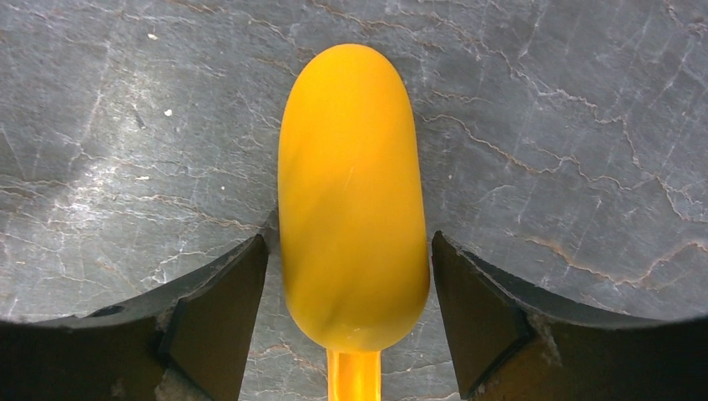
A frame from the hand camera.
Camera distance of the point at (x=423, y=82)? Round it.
15 cm

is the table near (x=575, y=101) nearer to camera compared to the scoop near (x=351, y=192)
no

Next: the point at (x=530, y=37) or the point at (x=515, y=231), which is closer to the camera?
the point at (x=530, y=37)

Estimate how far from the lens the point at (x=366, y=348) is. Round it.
13 cm

